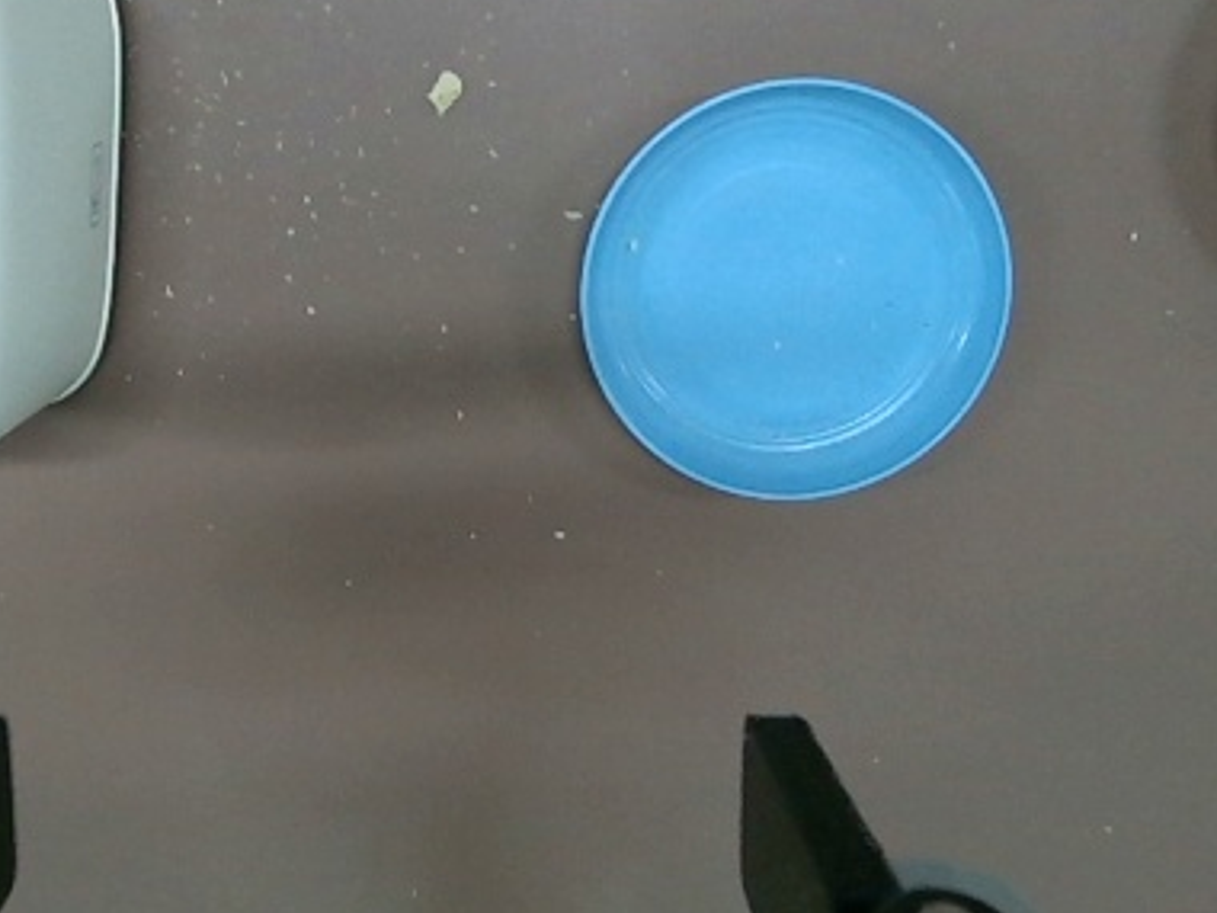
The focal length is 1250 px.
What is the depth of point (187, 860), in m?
0.66
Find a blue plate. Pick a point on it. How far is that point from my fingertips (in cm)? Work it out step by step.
Where the fingertips would meet: at (381, 741), depth ≈ 16.4 cm
Blue plate: at (802, 251), depth ≈ 58.8 cm
Forward = object depth − fingertip depth = 58.8 − 16.4 = 42.4 cm
Right of the fingertips ≈ 17.3 cm
Down from the fingertips ≈ -7.2 cm
Straight-line distance = √(forward² + right² + down²) = √(42.4² + 17.3² + (-7.2)²) = 46.4 cm
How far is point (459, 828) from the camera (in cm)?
65.4
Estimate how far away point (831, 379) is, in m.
0.60
